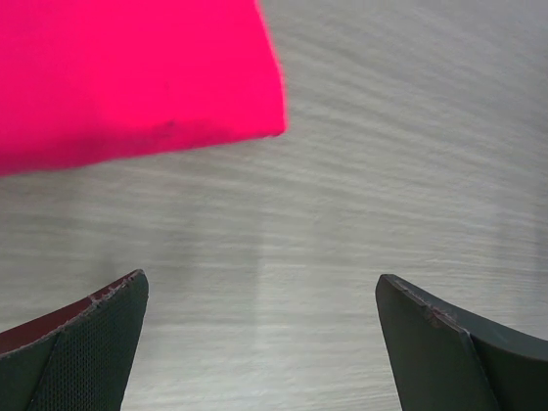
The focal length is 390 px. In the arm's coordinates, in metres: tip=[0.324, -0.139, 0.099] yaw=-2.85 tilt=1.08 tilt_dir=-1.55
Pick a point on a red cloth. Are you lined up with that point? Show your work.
Red cloth: at (71, 82)
Going straight down, the gripper lands at: (201, 286)
Offset right in the image ≈ -0.073 m
Offset up in the image ≈ 0.103 m
Image right, in the arm's axes = (cos(yaw), sin(yaw)) = (cos(-2.85), sin(-2.85)) = (-0.958, -0.287)
Image up, in the arm's axes = (-sin(yaw), cos(yaw)) = (0.287, -0.958)
Move = offset right × image right + offset up × image up = -0.073 × (-0.958, -0.287) + 0.103 × (0.287, -0.958) = (0.099, -0.078) m
Target = tip + move = (0.324, -0.139) + (0.099, -0.078) = (0.423, -0.217) m
Distance to move = √(0.099² + (-0.078)²) = 0.126 m
Lined up (within 0.02 m)? 0.126 ≥ 0.02, so no
